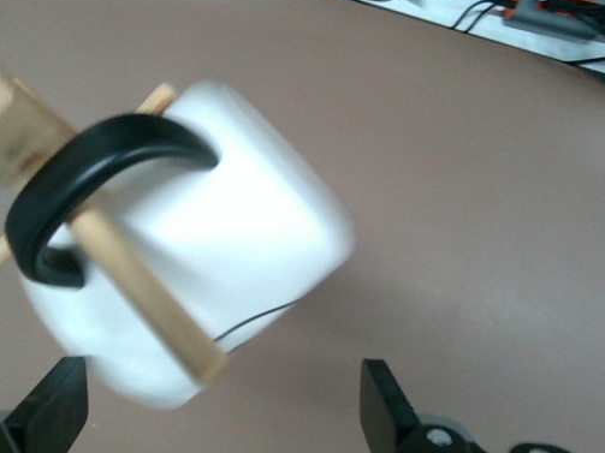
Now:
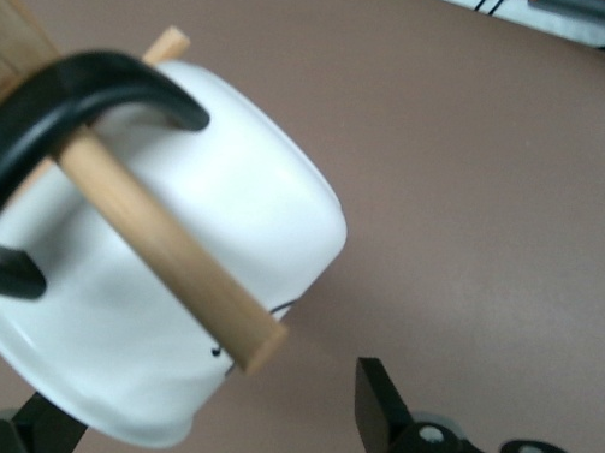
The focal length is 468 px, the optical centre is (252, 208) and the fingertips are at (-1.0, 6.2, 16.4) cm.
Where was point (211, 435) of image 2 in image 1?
[213, 421]
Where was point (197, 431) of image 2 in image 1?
[199, 413]
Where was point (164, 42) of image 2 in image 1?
[158, 94]
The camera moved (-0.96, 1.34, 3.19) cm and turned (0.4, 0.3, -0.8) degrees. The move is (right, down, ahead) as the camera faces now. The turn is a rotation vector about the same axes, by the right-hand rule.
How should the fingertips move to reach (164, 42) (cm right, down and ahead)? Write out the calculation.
In image 1: (158, 94)
Lens distortion: small
Corrected for the turn = (158, 94) rotated by (-0.4, -0.3, 0.8) degrees = (157, 96)
Disparity in y = 96 − 42 = 54 px
Pixels from centre = 96 − 208 = -112 px
Depth = (focal length × move down − pixels from centre × move ahead) ÷ disparity = (468 × 1.34 − (-112) × 3.19) ÷ 54 = (627.12 − (-357.28)) ÷ 54 = 984.4 ÷ 54 = 18.2 cm
Right of the camera = (x − centre x) × depth ÷ focal length = (164 − 252) × 18.2 ÷ 468 = -3.4 cm
Down from the camera = (y − centre y) × depth ÷ focal length = (42 − 208) × 18.2 ÷ 468 = -6.5 cm
Offset = (right, down, depth) − fingertips = (-3.4, -6.5, 18.2) − (-1.0, 6.2, 16.4) = (-2.4, -12.7, 1.8) cm
Between the fingers? no
